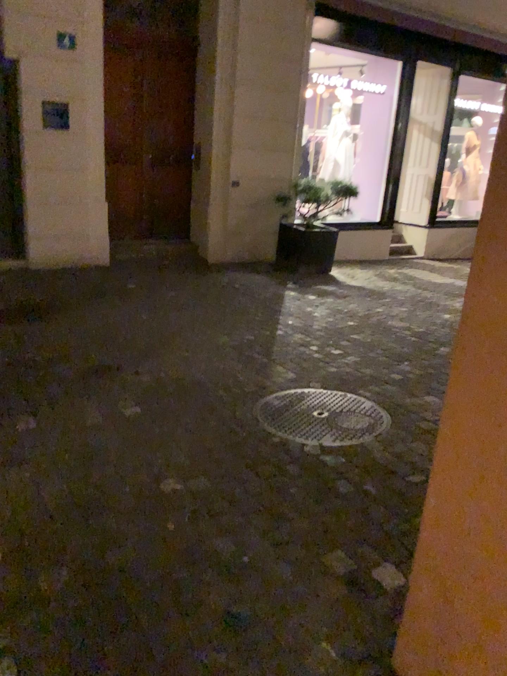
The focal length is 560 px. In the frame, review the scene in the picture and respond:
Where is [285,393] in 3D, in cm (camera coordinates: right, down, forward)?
(19, 36, 317)

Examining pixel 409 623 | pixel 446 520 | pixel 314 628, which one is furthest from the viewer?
pixel 314 628

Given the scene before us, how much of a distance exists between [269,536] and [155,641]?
567 mm

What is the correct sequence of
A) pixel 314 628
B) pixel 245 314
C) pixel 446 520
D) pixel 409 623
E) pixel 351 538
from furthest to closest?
pixel 245 314 → pixel 351 538 → pixel 314 628 → pixel 409 623 → pixel 446 520

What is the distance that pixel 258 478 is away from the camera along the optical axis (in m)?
2.29

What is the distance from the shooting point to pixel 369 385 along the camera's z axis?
333 cm

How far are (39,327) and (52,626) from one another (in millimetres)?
3188

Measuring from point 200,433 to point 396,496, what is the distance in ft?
3.15

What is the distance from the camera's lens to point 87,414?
2.82m

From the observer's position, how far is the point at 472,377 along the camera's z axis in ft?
3.66

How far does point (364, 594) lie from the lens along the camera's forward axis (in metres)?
1.67

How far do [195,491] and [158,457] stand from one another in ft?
1.05

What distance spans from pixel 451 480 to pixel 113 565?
110cm

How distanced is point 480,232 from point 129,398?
2324 millimetres

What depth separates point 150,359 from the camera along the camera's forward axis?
3.67 meters

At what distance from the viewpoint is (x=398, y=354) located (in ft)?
13.0

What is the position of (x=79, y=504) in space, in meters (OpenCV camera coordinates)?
(-0.64, 0.64, 2.06)

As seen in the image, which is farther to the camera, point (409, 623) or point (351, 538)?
point (351, 538)

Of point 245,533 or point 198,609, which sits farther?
point 245,533

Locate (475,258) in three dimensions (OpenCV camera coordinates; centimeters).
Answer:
(44, -14, 111)

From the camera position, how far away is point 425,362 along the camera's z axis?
3809 millimetres

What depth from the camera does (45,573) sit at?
171cm
